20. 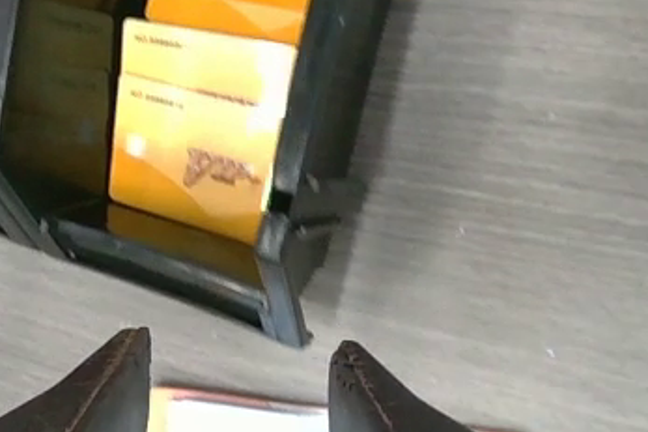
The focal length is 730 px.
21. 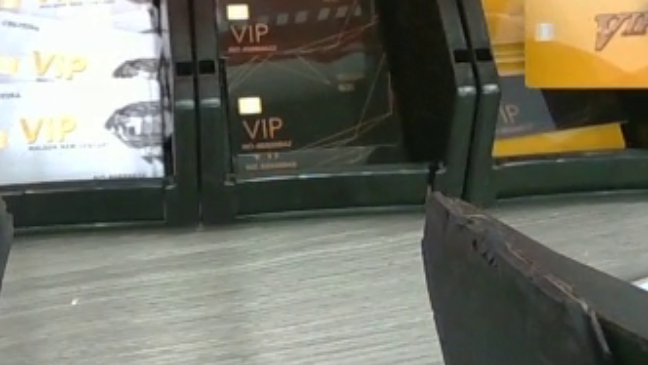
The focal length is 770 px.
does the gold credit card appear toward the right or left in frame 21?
right
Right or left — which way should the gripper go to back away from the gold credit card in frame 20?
right
